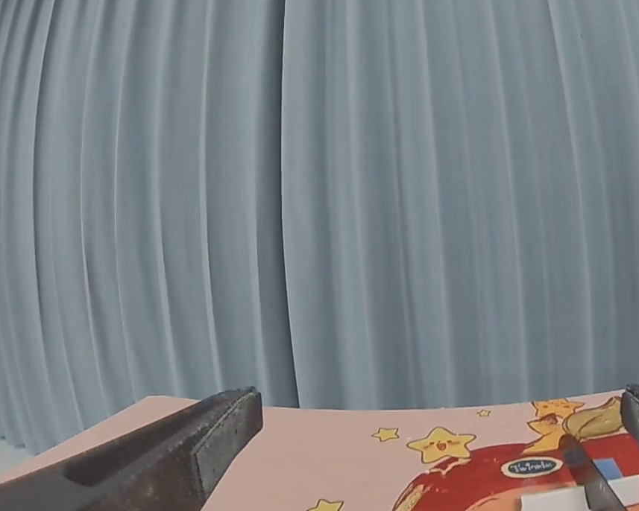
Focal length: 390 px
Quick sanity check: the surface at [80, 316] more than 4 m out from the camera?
No.

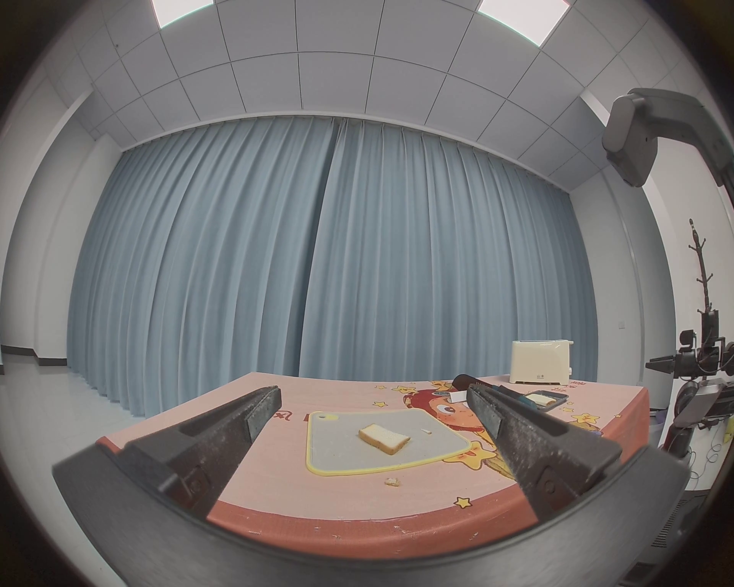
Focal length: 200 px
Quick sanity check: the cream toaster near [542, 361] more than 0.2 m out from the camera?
Yes.

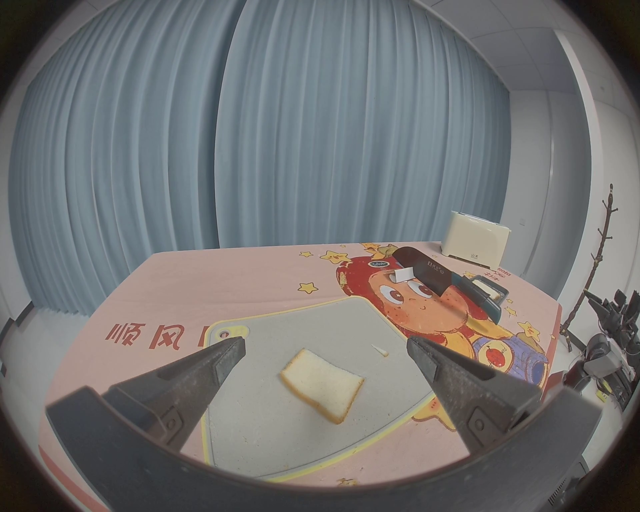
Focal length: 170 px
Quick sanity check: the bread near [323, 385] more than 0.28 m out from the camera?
No.

